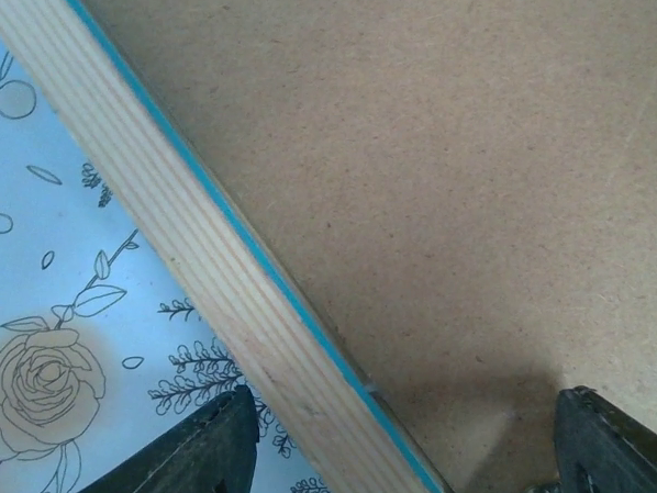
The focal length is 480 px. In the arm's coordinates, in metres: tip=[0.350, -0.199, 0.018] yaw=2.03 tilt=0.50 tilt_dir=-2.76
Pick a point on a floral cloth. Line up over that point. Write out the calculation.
Floral cloth: at (77, 357)
Going straight down, the gripper lands at: (404, 411)
Gap right in the picture ≈ -0.072 m
Gap up in the picture ≈ 0.011 m
Picture right, in the arm's axes = (cos(yaw), sin(yaw)) = (cos(2.03), sin(2.03)) = (-0.443, 0.896)
Picture up, in the arm's axes = (-sin(yaw), cos(yaw)) = (-0.896, -0.443)
Move = gap right · picture right + gap up · picture up = -0.072 · (-0.443, 0.896) + 0.011 · (-0.896, -0.443) = (0.022, -0.069) m
Goal = tip + move = (0.350, -0.199) + (0.022, -0.069) = (0.372, -0.268) m
Distance to move = √(0.022² + (-0.069)²) = 0.072 m
Lined up before moving (within 0.02 m)? 0.072 ≥ 0.02, so no
